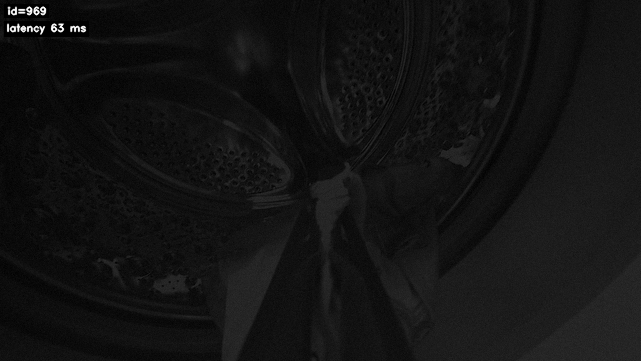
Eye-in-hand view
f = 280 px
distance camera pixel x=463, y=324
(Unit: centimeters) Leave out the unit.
15.8

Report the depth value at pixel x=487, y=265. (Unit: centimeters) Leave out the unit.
16.3

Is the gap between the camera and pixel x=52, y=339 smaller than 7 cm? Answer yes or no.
no

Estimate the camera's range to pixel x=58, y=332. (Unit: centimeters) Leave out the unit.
15.9

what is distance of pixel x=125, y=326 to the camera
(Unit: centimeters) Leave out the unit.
19.0

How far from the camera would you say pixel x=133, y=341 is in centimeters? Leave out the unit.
18.5

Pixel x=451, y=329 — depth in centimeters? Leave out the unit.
16.3

